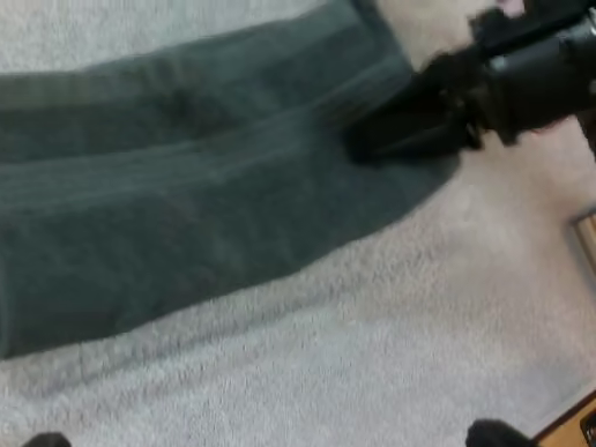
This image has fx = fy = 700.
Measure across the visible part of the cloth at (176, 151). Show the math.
True size ~ 15.0 cm
Endpoints: (156, 53), (208, 298)
Size in pixels = sqrt((208 - 156)**2 + (298 - 53)**2) = 250 px
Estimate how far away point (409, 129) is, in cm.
41.0
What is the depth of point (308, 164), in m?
0.442
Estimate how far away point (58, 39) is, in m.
0.392
